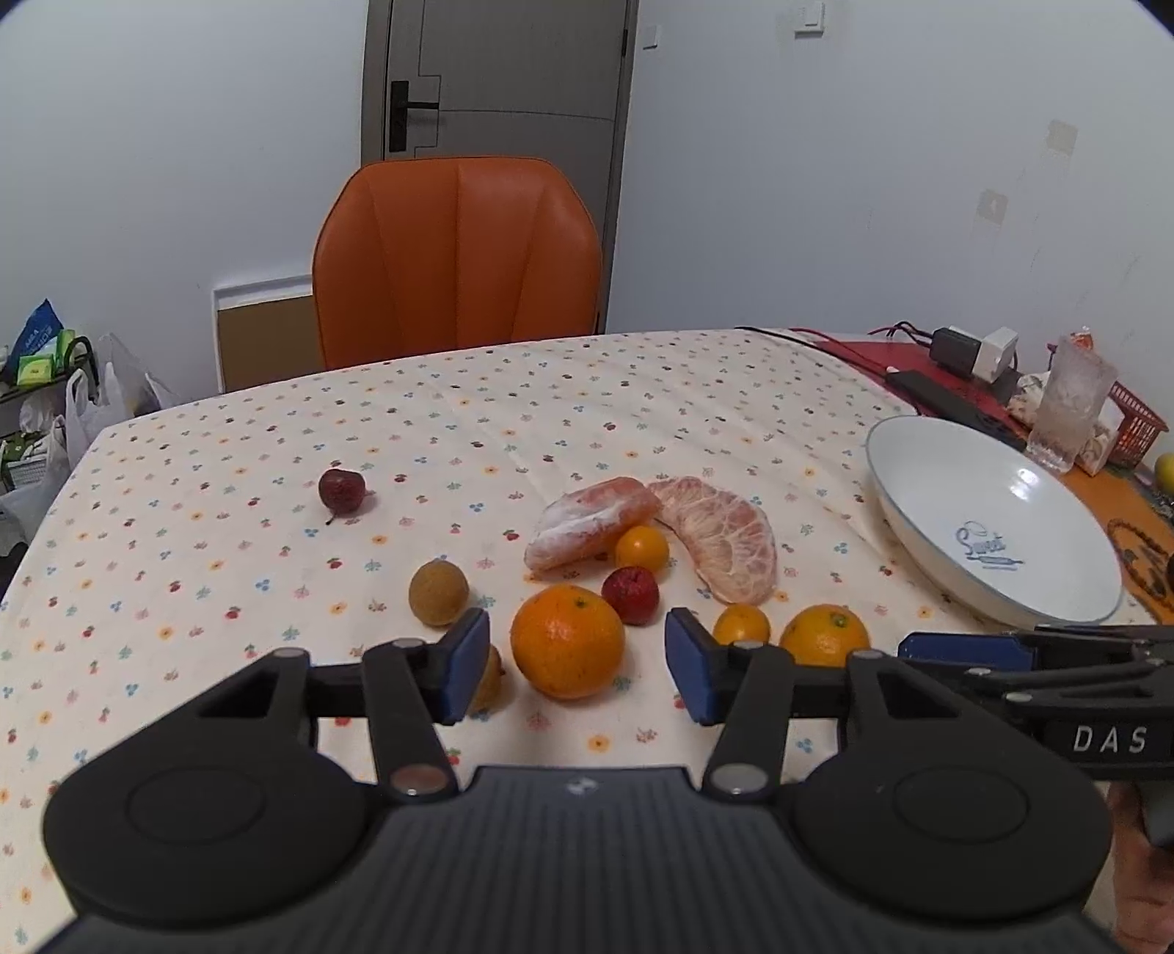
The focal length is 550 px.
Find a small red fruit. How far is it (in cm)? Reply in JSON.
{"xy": [633, 594], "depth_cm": 22.3}
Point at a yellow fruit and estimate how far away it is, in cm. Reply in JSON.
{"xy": [642, 548], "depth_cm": 24.1}
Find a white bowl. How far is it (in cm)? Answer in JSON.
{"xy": [1000, 534], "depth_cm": 29.2}
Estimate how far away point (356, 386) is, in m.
0.393
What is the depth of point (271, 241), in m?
1.375
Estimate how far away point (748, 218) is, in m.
1.226
